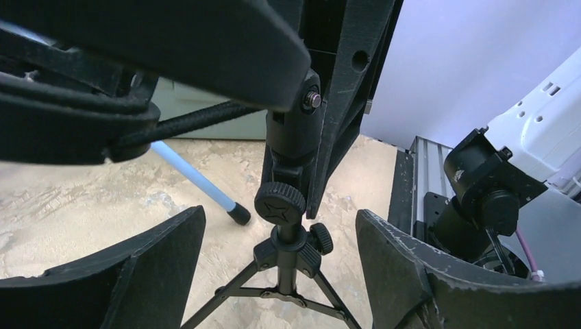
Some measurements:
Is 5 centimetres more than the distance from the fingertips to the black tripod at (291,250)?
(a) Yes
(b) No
a
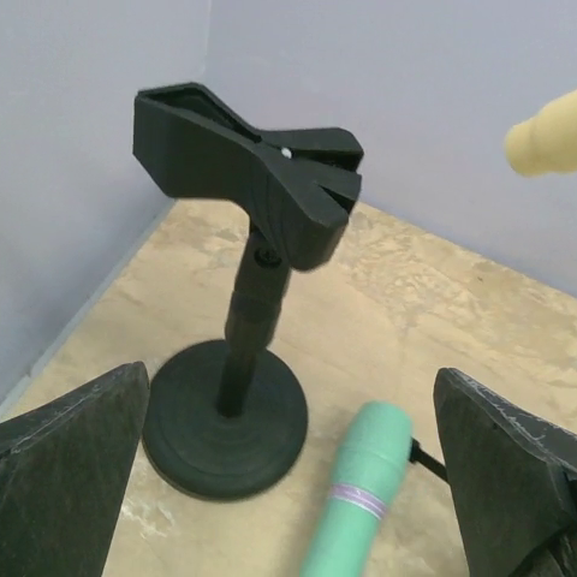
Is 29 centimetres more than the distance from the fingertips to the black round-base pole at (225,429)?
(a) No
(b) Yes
b
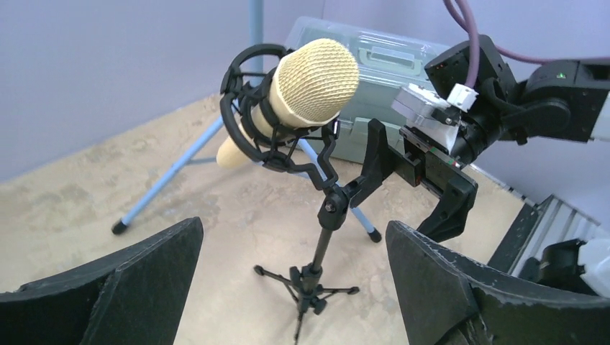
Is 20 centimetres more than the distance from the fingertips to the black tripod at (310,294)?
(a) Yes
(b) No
b
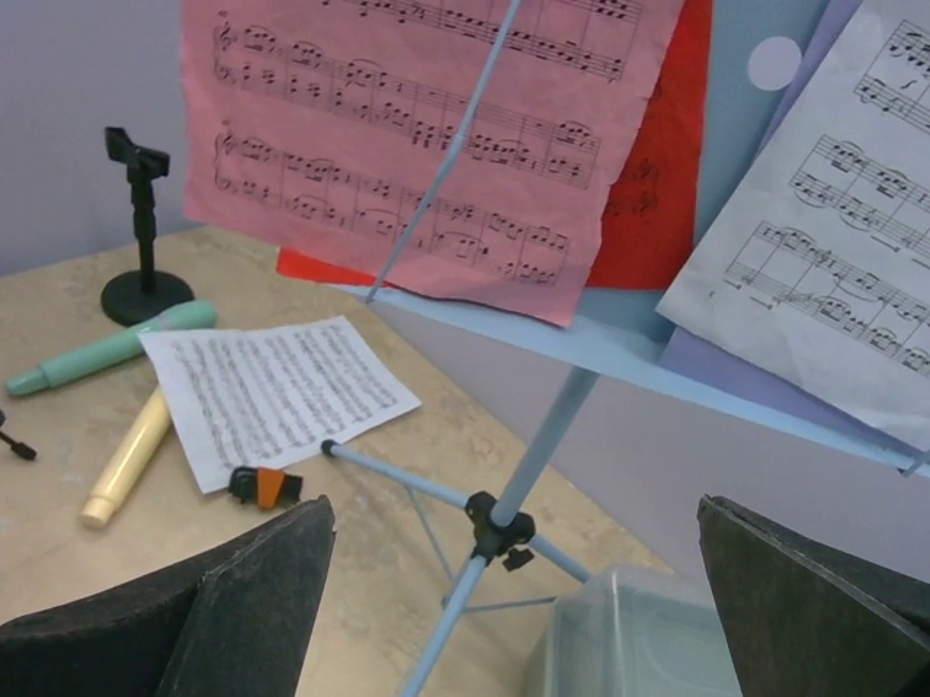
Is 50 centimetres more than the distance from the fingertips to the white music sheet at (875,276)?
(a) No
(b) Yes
b
